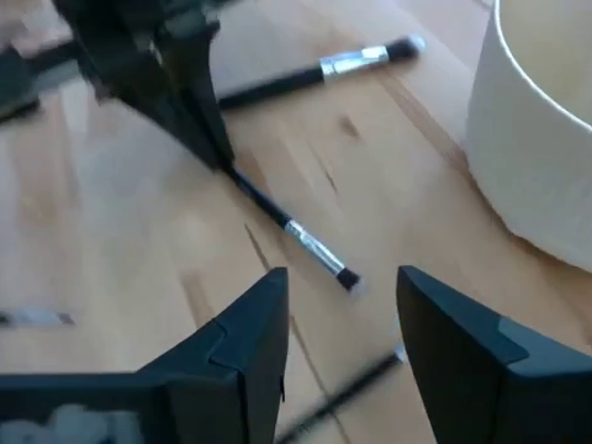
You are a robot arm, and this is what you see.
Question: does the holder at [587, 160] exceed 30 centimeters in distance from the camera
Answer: No

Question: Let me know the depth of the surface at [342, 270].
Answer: 20.6 centimeters, roughly.

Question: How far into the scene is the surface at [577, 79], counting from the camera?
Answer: Roughly 16.3 centimeters.

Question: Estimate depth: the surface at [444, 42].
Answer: It's roughly 27.4 centimeters from the lens.

